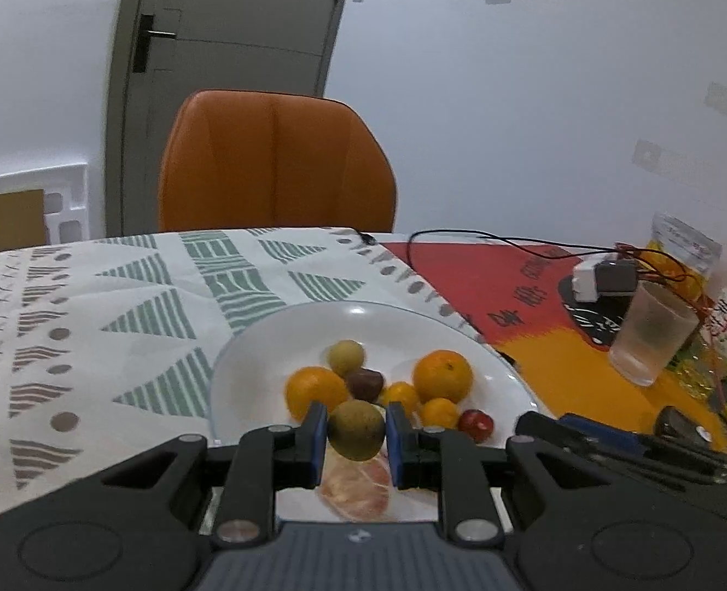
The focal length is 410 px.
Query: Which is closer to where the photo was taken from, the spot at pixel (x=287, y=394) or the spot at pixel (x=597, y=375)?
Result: The spot at pixel (x=287, y=394), by the look of it.
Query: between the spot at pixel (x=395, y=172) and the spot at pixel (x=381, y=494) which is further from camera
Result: My answer is the spot at pixel (x=395, y=172).
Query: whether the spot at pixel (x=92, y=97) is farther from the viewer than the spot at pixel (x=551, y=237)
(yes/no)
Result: yes
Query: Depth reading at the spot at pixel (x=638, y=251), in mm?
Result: Around 573 mm.
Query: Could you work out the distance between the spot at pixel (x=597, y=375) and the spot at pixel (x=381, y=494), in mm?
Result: roughly 315 mm
